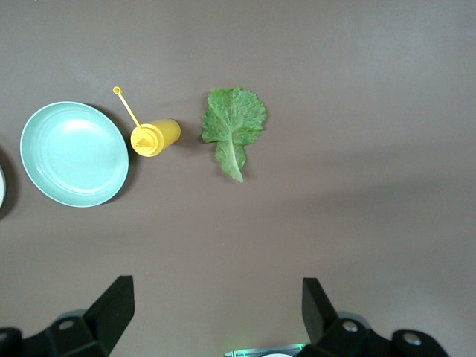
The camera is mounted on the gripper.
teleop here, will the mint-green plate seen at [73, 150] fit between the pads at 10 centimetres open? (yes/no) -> No
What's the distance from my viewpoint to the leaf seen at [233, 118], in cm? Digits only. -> 52.5
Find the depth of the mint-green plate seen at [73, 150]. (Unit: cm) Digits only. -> 54.7
